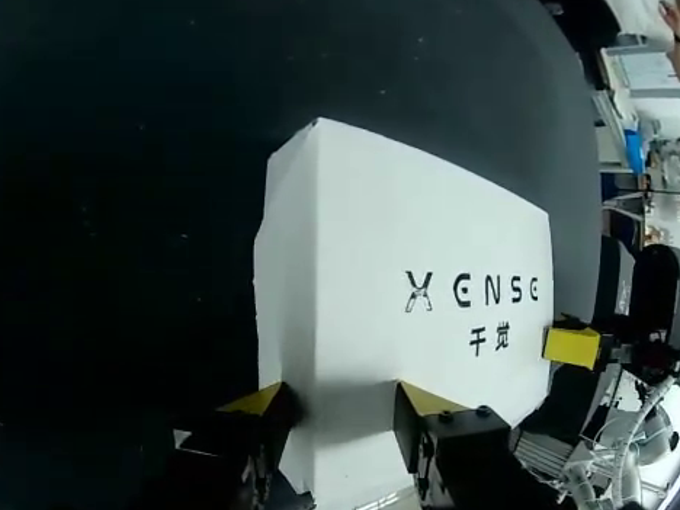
Operator: From this vantage point, how far off is the white box at (404, 247)?
Robot: It's about 12.0 cm away.
Operator: depth from camera for pixel (465, 263)
Robot: Close to 14.3 cm.
Operator: The white box at (404, 247) from pixel (134, 111), distance?
Robot: Looks like 12.8 cm.
Operator: What distance is pixel (146, 121) from the camera at?
Robot: 10.0 cm from the camera.
